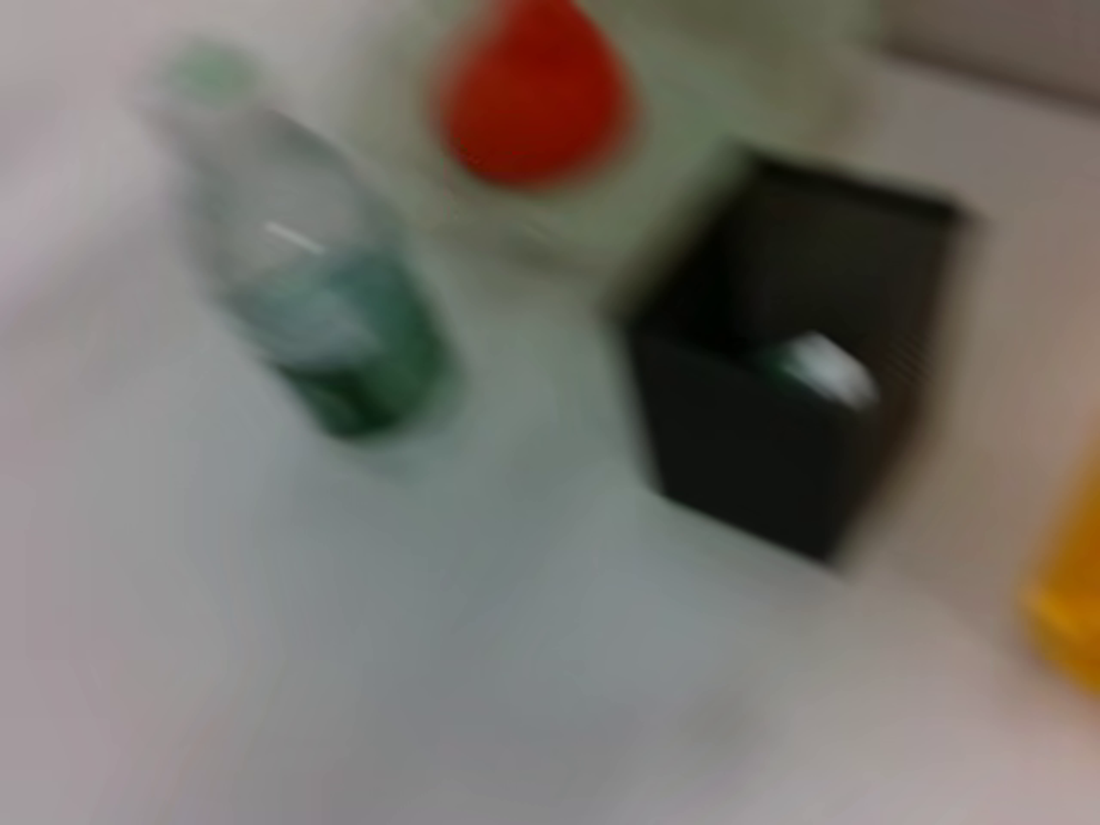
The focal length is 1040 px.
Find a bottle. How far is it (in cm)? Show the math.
Pixel: (296, 244)
Opposite edges: (217, 298), (358, 182)
Size in pixels = √((358 − 217)² + (298 − 182)²) = 183 px
Real size ≈ 5.7 cm
Distance = focal length × real size ÷ size in pixels = 1040 × 5.7 ÷ 183 = 32.4 cm
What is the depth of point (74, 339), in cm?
47.0
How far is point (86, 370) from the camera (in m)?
0.46
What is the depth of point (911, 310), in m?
0.28
